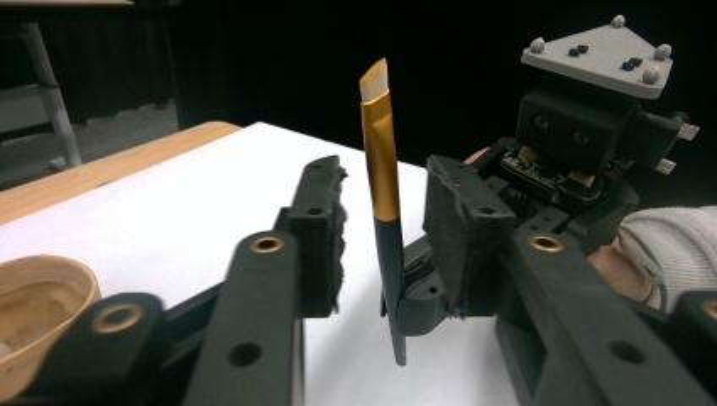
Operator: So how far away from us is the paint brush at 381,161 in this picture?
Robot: 9.6 cm
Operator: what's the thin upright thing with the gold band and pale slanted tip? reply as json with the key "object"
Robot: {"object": "paint brush"}
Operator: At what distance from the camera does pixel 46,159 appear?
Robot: 168.2 cm
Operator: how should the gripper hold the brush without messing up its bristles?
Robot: gently by the handle, keeping off the tip
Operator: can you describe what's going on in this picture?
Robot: a slim brush stands upright between the black jaws of a gripper, over a table with a white surface. a second black device with a light grey plate and small round knobs on top is on the right, next to a light grey sleeve. part of a tan, rounded container shows at the left edge, and the background is mostly dark.
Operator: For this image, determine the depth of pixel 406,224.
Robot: 39.9 cm
